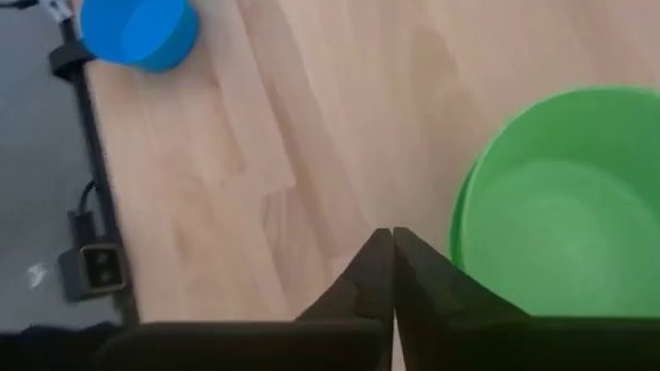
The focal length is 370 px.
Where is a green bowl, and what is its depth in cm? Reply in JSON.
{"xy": [587, 234], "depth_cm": 15.0}
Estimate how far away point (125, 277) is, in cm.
36.7
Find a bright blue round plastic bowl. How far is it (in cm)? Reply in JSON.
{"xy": [138, 17], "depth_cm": 41.5}
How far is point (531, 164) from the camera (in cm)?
15.6
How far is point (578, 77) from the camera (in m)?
0.193
